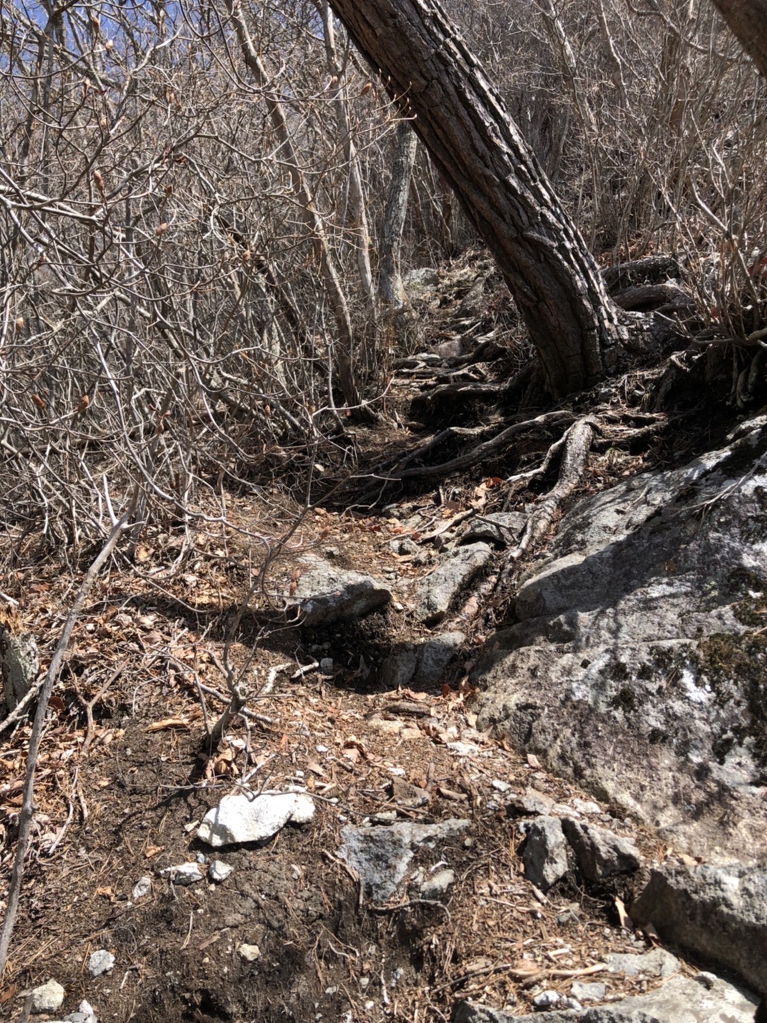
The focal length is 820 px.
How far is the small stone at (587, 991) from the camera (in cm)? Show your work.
Edge pixels: (569, 991), (605, 993)
Physical size ≈ 10.8 cm
Size in the image = √((605 - 569)² + (993 - 991)²) = 36 px
Distance from the camera = focal length · physical size / size in the image = 820 · 10.8 / 36 = 246.0 cm
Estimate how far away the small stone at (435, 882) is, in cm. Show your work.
Edge pixels: (421, 897), (454, 871)
Physical size ≈ 14.3 cm
Size in the image = √((454 - 421)² + (897 - 871)²) = 42 px
Distance from the camera = focal length · physical size / size in the image = 820 · 14.3 / 42 = 279.2 cm
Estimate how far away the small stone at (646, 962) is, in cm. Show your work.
Edge pixels: (605, 963), (680, 963)
Physical size ≈ 23.1 cm
Size in the image = 680 - 605 = 75 px
Distance from the camera = focal length · physical size / size in the image = 820 · 23.1 / 75 = 252.6 cm
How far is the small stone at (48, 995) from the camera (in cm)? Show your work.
Edge pixels: (52, 978), (52, 1012)
Physical size ≈ 10.6 cm
Size in the image = 1012 - 978 = 34 px
Distance from the camera = focal length · physical size / size in the image = 820 · 10.6 / 34 = 255.6 cm
